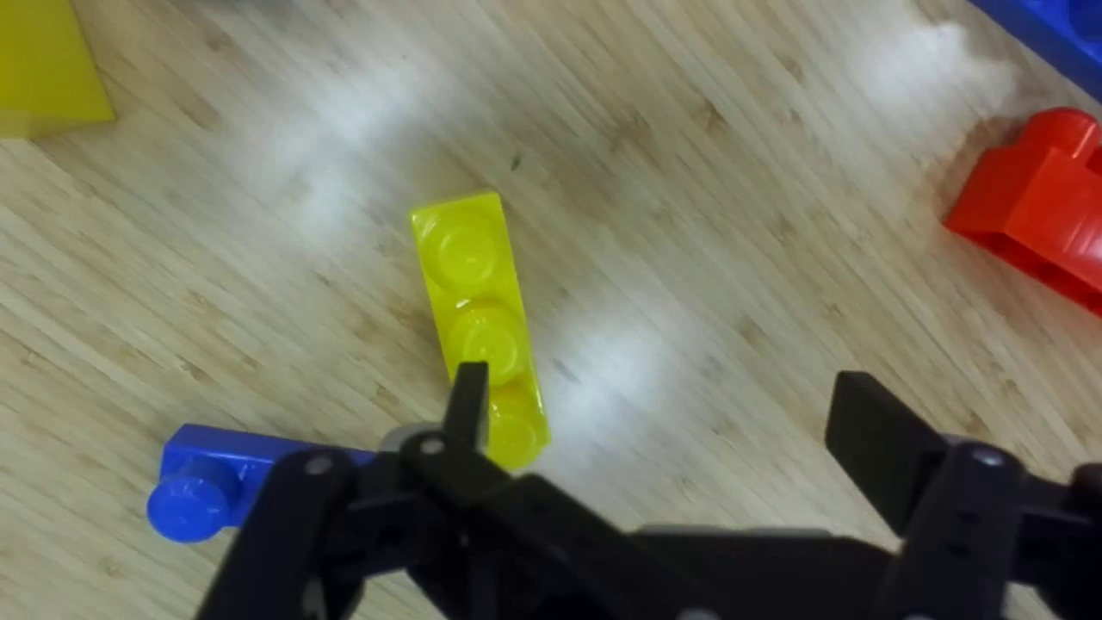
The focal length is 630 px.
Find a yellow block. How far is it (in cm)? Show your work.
Pixel: (470, 266)
Edges: (439, 345), (527, 324)
Size in the image = √((527 - 439)² + (345 - 324)²) = 90 px
Real size ≈ 2.9 cm
Distance from the camera = focal length · real size / size in the image = 630 · 2.9 / 90 = 20.3 cm
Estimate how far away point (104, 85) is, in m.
0.210
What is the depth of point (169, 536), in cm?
21.5
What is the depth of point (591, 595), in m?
0.075
